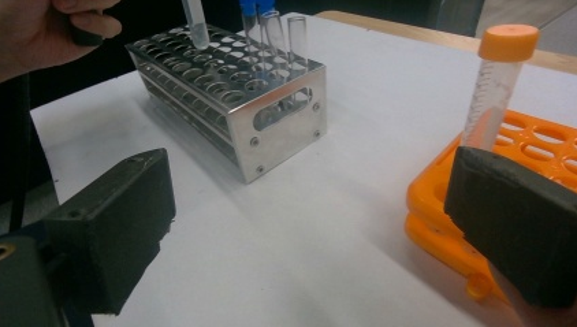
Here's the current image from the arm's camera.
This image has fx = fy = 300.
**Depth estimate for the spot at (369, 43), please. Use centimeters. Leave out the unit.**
46.2

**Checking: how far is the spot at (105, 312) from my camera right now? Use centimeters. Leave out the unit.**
6.4

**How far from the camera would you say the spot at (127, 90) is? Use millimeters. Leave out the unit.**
430

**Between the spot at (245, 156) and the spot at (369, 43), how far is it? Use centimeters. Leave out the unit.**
32.6

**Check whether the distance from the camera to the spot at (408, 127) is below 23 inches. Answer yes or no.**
Yes

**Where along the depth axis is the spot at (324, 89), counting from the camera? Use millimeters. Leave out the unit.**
272

